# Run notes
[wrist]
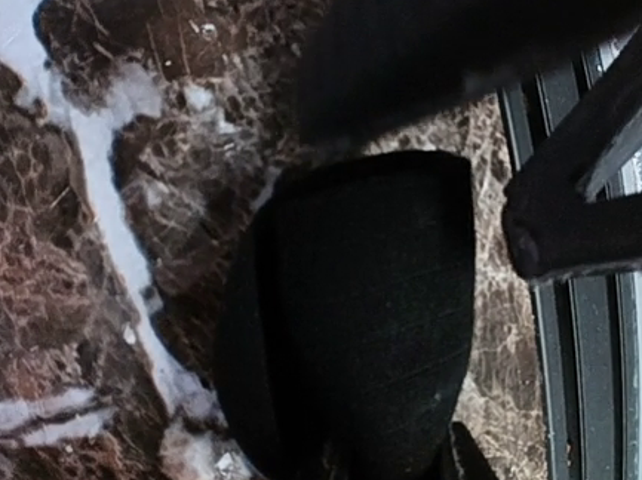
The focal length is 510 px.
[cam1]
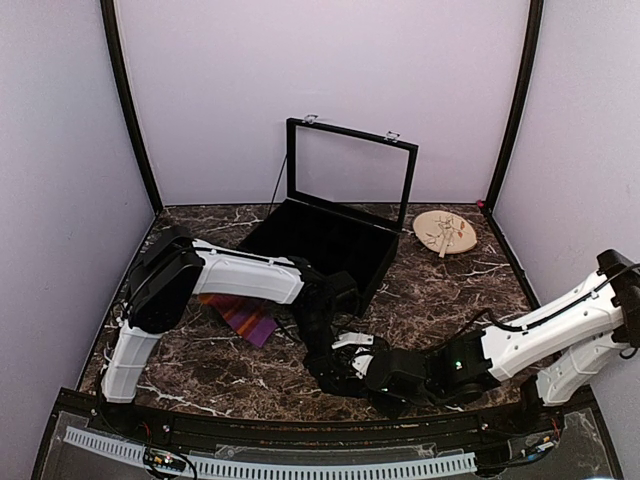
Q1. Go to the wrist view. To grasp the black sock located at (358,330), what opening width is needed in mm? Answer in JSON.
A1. {"value_mm": 42}

